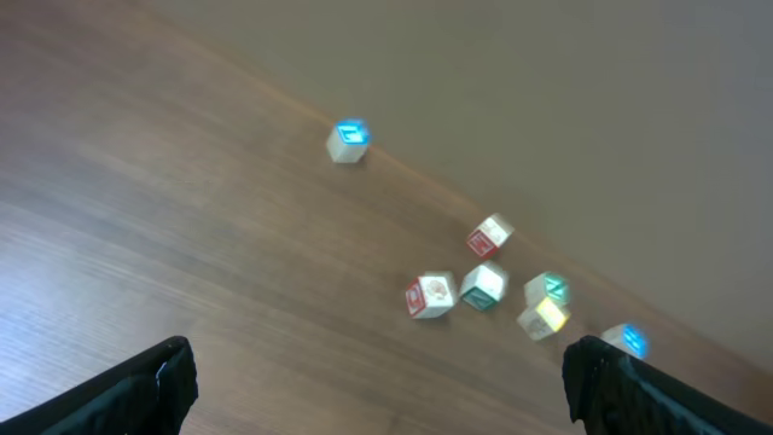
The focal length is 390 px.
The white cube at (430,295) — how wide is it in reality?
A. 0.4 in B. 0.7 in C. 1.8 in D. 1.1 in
C. 1.8 in
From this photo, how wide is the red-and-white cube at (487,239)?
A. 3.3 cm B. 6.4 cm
A. 3.3 cm
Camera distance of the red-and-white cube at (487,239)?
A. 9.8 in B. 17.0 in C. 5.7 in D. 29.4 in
B. 17.0 in
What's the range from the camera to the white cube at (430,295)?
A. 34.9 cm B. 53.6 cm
A. 34.9 cm
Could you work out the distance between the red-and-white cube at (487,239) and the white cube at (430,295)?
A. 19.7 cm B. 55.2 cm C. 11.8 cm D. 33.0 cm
C. 11.8 cm
